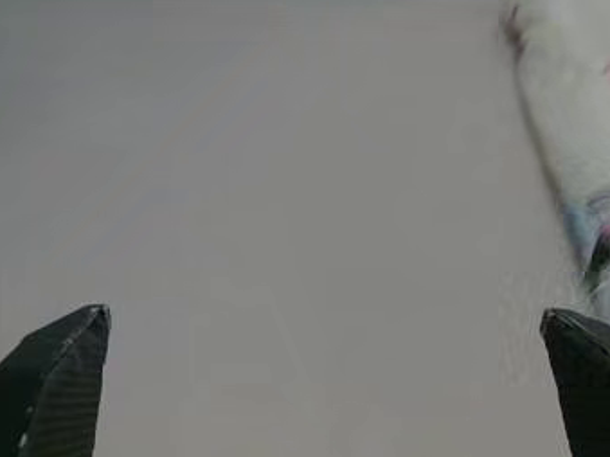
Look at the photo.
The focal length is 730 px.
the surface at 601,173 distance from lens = 53.1cm
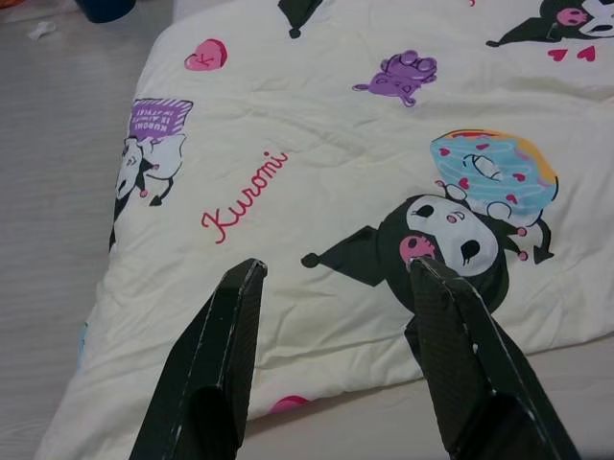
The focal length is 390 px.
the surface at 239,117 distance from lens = 52.8cm
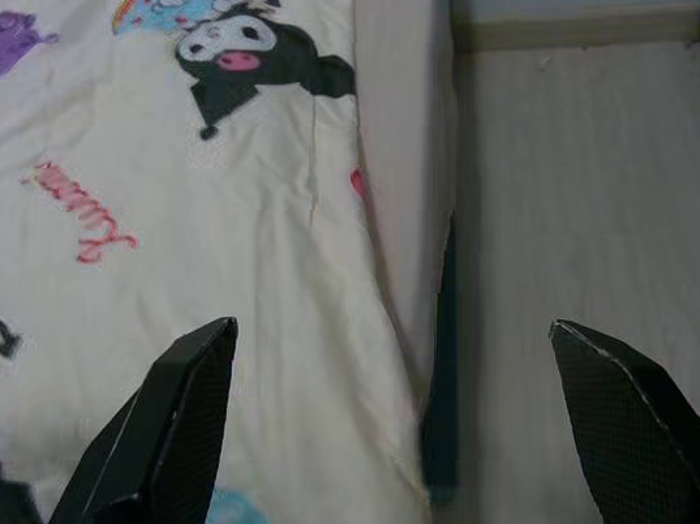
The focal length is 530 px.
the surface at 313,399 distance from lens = 35.6cm
